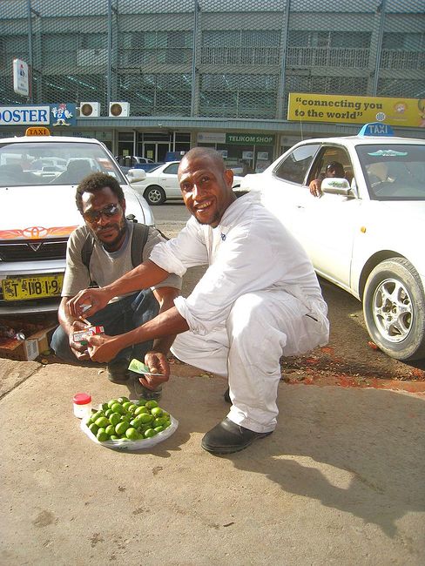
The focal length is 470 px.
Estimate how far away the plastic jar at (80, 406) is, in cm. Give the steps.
Endpoints: (82, 393), (82, 419)
Actual size ≈ 13.6 cm
Apparent size = 419 - 393 = 26 px
Distance from the camera = focal length × actual size / apparent size = 470 × 13.6 / 26 = 245.8 cm
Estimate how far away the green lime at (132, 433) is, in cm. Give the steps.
Endpoints: (125, 434), (142, 434)
Actual size ≈ 7.8 cm
Apparent size = 142 - 125 = 17 px
Distance from the camera = focal length × actual size / apparent size = 470 × 7.8 / 17 = 215.6 cm
